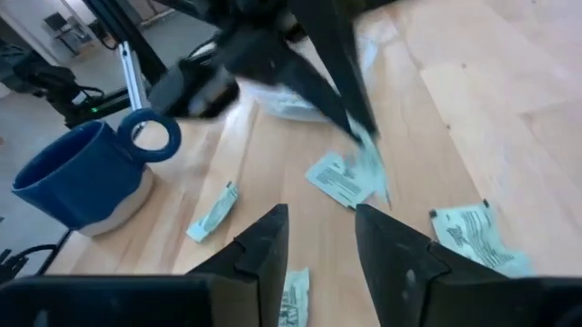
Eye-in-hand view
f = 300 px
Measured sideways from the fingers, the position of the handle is 0.170 meters left.
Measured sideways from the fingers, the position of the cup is 0.209 meters left.
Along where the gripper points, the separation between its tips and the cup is 0.161 meters.
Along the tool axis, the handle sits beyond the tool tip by 0.218 meters.
